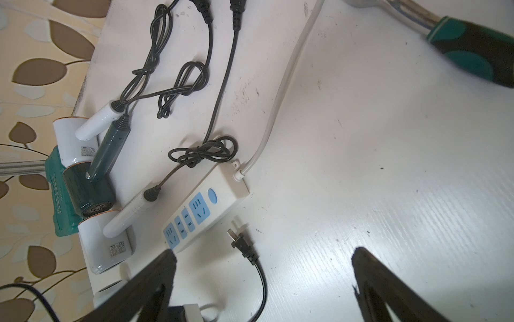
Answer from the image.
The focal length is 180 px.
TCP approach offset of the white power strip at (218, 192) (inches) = 5
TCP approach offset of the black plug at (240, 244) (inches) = 4
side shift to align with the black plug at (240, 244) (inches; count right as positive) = -1
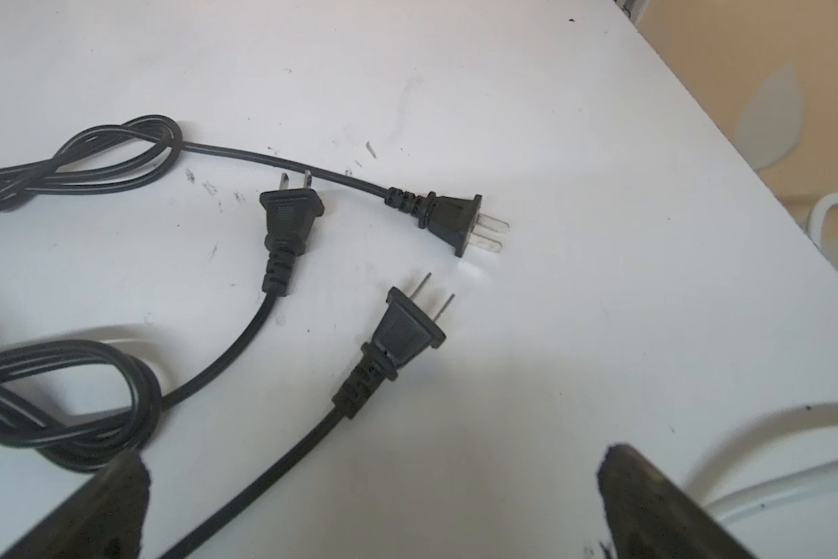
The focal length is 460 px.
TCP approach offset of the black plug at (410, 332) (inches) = 3
